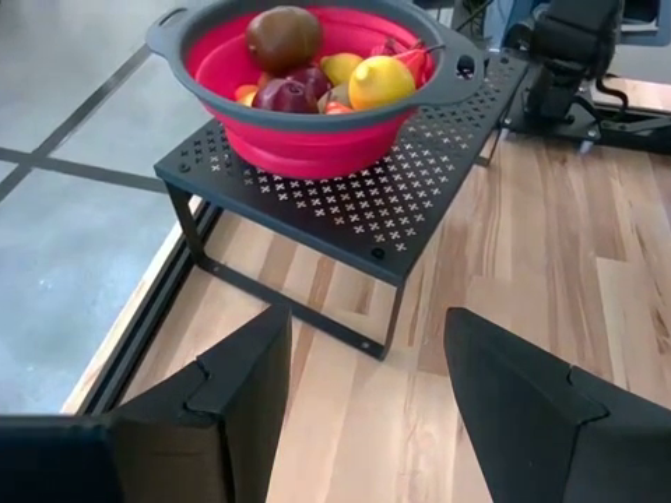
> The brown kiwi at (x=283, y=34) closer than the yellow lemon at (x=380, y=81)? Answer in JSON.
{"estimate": false}
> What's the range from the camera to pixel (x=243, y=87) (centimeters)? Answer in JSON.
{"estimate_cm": 37.4}
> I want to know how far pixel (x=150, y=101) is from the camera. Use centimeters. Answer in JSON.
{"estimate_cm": 217.4}
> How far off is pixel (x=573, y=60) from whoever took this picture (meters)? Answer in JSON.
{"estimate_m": 0.535}
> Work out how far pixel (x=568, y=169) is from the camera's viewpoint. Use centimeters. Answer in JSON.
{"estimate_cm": 57.9}
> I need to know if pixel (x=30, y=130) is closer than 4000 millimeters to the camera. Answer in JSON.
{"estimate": true}
